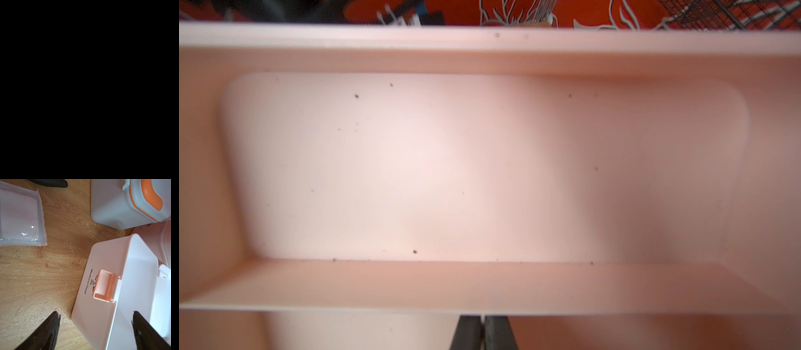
Gripper-frame vertical error to the gauze at 2,215?
A: down by 8 cm B: up by 8 cm
B: up by 8 cm
What direction, left or right, puts the gripper in line with the gauze at 2,215?
A: right B: left
B: left
Estimate how much forward motion is left before the fingertips draw level with the gauze at 2,215.
A: 16 cm B: 11 cm
B: 11 cm
